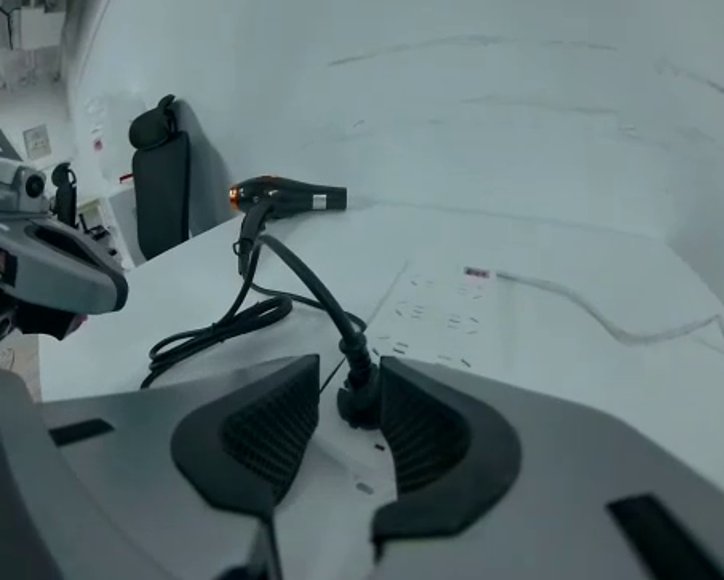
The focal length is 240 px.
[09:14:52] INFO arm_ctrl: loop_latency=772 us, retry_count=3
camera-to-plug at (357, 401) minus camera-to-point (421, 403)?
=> roughly 45 millimeters
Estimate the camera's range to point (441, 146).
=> roughly 378 millimeters
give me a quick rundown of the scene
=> A gripper with two dark fingers is at a black plug over a white table, next to a white power strip. The plug's cord runs to a black hair dryer with an orange end lying further back. There's a white wall behind and a black chair off to the left.
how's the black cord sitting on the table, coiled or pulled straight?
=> Loosely coiled
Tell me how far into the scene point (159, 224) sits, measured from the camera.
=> roughly 731 millimeters
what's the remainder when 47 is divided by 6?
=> The remainder is 5, since 6 times 7 is 42.
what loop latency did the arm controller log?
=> 772 us
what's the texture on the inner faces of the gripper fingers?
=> They have a black, ridged, grid-like texture.
